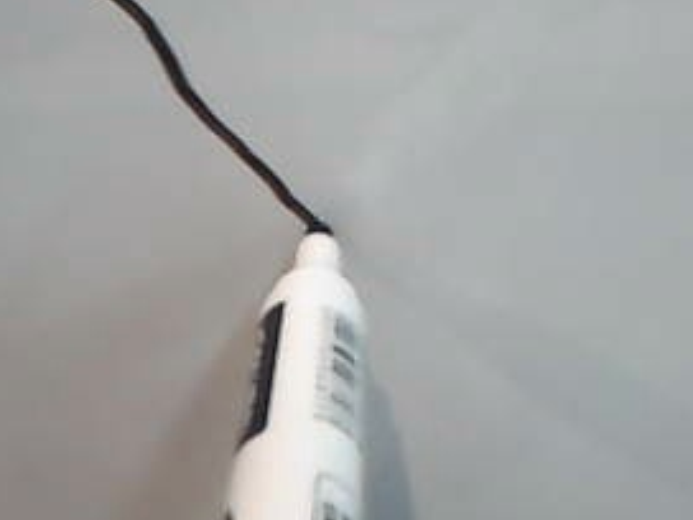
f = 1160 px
farther from camera (pixel (296,355) vs pixel (184,47)):
pixel (184,47)
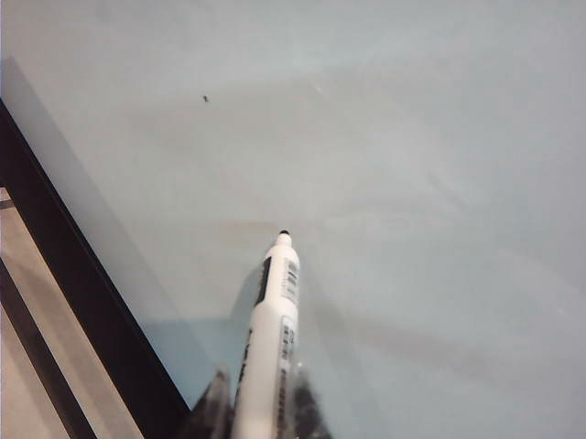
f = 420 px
farther from camera (pixel (100,348) vs pixel (298,93)):
pixel (100,348)
